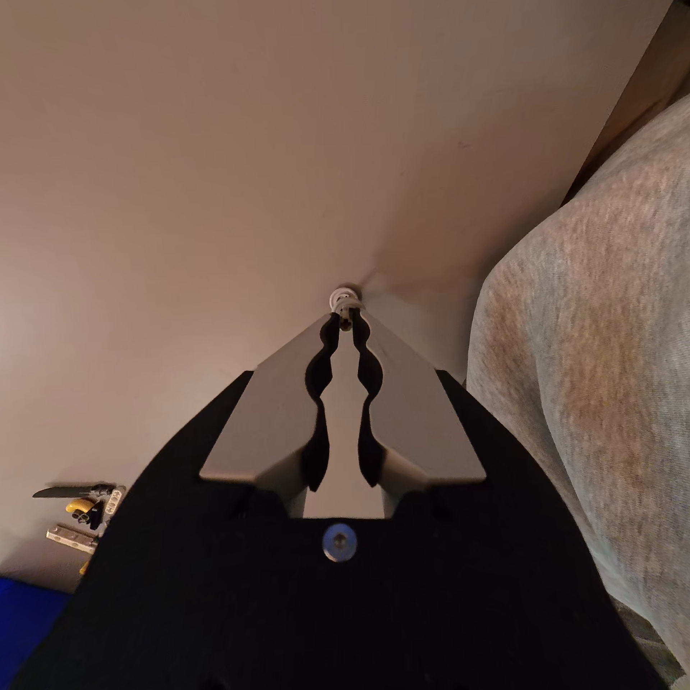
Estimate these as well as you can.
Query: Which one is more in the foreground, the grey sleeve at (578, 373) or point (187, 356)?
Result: the grey sleeve at (578, 373)
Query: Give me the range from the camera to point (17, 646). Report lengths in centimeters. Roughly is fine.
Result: 26 cm
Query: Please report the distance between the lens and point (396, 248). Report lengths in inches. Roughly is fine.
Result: 7 in
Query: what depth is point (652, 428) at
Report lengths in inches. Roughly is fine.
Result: 5 in
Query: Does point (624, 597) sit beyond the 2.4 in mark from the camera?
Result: yes
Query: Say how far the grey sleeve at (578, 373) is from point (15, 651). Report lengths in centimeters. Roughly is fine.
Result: 49 cm
